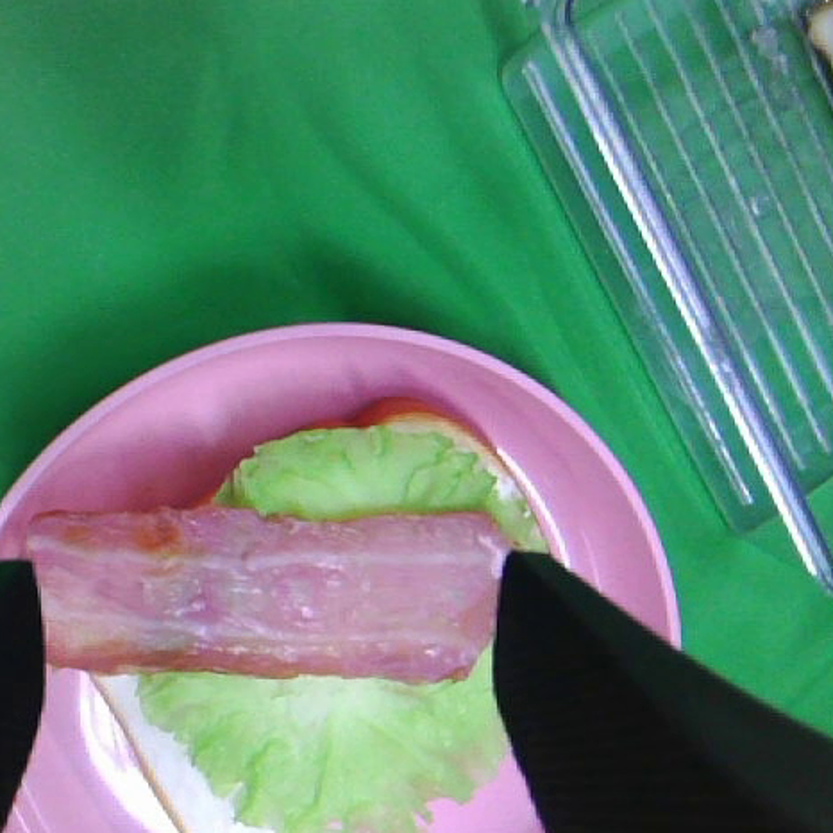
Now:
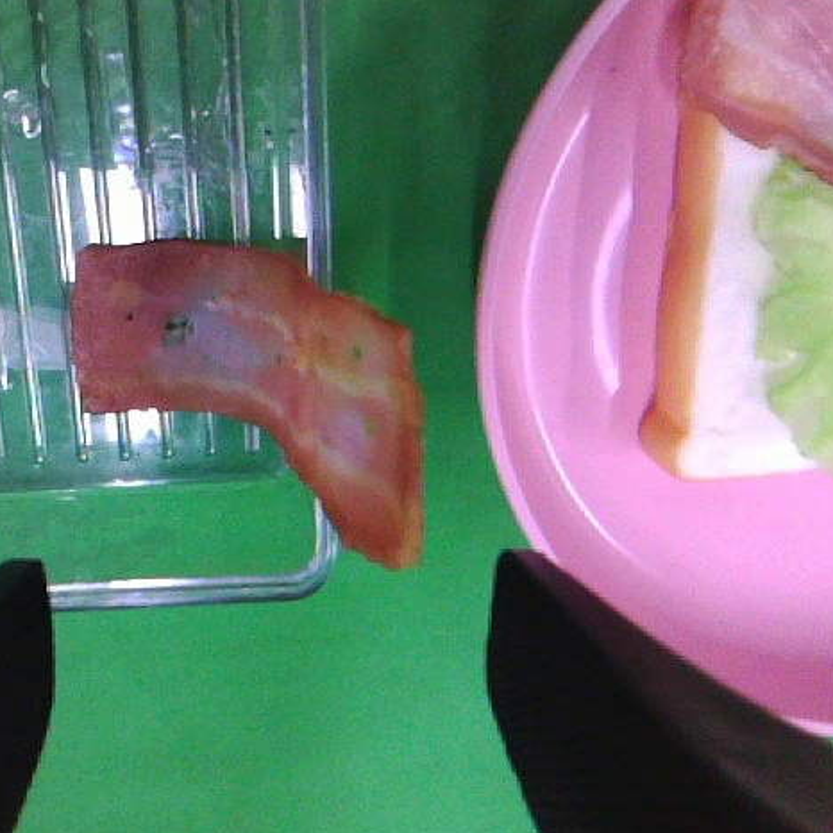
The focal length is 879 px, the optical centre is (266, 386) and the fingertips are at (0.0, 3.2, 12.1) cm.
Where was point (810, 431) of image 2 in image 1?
[285, 827]
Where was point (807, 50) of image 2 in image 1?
[107, 601]
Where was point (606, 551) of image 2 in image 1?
out of view
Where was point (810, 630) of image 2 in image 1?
out of view
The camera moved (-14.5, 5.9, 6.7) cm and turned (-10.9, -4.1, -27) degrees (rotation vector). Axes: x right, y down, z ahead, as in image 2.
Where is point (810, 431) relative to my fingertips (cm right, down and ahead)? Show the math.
Same point in image 1: (285, 827)
Lens distortion: small
With the camera's turn undone = (285, 827) rotated by (10.9, 4.1, 27) degrees = (192, 616)
Shift in x = 192 − 810 = -618 px
Pixels from centre = 192 − 266 = -74 px
Depth = (focal length × move right − pixels from centre × move ahead) / shift = (879 × (-14.5) − (-74) × 6.7) / (-618) = (-12745.5 − (-495.8)) / (-618) = -12249.7 / (-618) = 19.8 cm
Right of the camera ≈ 12.1 cm
Down from the camera ≈ 1.0 cm
From the fingertips = (right, down, depth) − fingertips = (12.1, 1.0, 19.8) − (0.0, 3.2, 12.1) = (12.1, -2.2, 7.7) cm
If I closed now, would that point be between the fingertips? no
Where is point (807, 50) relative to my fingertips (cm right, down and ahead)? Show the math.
Same point in image 1: (107, 601)
Lens distortion: small
With the camera's turn undone = (107, 601) rotated by (10.9, 4.1, 27) degrees = (132, 357)
Shift in x = 132 − 807 = -675 px
Pixels from centre = 132 − 266 = -134 px
Depth = (focal length × move right − pixels from centre × move ahead) / shift = (879 × (-14.5) − (-134) × 6.7) / (-675) = (-12745.5 − (-897.8)) / (-675) = -11847.7 / (-675) = 17.6 cm
Right of the camera ≈ 10.7 cm
Down from the camera ≈ -6.6 cm
From the fingertips = (right, down, depth) − fingertips = (10.7, -6.6, 17.6) − (0.0, 3.2, 12.1) = (10.7, -9.8, 5.5) cm
If I closed now, would that point be between the fingertips? no
